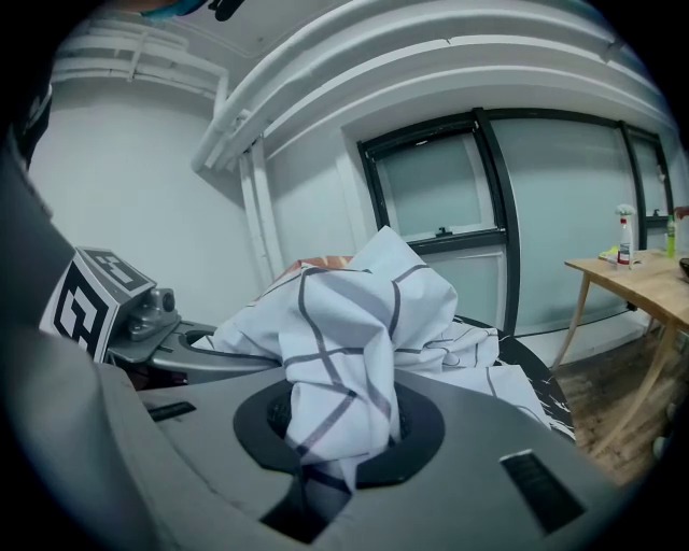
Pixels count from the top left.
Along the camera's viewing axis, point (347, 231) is 100cm out.
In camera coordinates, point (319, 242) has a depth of 112cm.
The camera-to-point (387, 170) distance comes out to 107cm.
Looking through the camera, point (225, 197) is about 116cm away.
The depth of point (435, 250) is 103cm.
